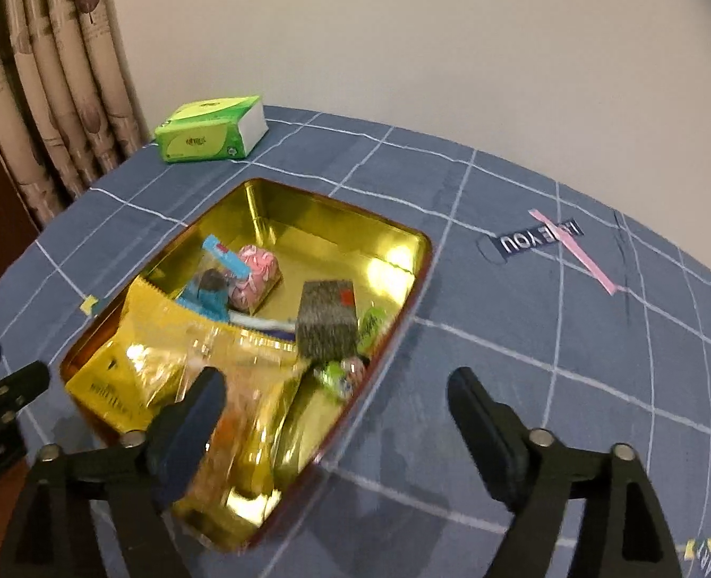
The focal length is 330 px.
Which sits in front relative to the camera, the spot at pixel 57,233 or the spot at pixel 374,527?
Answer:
the spot at pixel 374,527
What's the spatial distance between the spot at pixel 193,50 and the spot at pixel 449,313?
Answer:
67.8 centimeters
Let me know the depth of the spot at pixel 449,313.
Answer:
25.0 centimeters
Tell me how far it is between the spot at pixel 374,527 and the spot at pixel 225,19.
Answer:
70.8 centimeters
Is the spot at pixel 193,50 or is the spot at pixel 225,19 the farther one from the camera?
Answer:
the spot at pixel 193,50
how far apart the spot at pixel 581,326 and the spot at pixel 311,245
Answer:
25.6 centimeters
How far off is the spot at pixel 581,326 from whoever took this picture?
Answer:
24.0 centimeters
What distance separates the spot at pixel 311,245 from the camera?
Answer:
28.7 centimeters
